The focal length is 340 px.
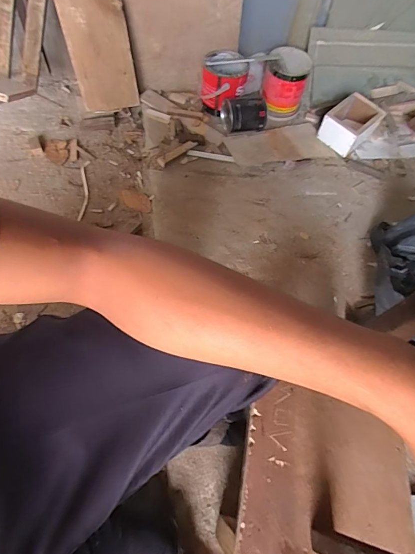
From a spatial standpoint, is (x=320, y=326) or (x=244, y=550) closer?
(x=320, y=326)

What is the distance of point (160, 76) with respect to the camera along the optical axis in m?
1.074

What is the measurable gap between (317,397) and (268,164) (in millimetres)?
714

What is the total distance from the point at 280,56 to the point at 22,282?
3.682 ft

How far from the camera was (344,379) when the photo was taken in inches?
7.99

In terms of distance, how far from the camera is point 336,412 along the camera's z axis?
0.537 metres

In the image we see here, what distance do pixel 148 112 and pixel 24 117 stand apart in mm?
409

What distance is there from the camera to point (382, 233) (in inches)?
34.27

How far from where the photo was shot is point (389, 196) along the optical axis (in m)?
1.001

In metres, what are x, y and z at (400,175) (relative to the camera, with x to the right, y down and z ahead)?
(0.630, -0.335, 1.042)

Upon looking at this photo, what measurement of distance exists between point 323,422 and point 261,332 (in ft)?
1.244

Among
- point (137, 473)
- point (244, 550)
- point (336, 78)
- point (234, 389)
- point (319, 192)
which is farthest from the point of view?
point (336, 78)

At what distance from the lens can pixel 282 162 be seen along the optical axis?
3.351ft

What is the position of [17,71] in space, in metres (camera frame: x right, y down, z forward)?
(-0.654, -0.713, 1.093)

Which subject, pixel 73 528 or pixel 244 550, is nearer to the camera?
pixel 73 528

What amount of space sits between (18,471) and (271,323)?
0.956 feet

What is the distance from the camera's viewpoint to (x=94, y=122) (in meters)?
1.061

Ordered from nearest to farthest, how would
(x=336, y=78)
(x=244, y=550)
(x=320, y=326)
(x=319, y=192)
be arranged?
(x=320, y=326), (x=244, y=550), (x=319, y=192), (x=336, y=78)

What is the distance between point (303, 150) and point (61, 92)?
2.864ft

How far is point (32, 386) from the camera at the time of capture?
333 mm

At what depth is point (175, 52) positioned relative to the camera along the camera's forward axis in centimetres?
102.7

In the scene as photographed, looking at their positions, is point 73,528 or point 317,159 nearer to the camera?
point 73,528

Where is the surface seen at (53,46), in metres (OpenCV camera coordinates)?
(-0.532, -0.798, 1.075)
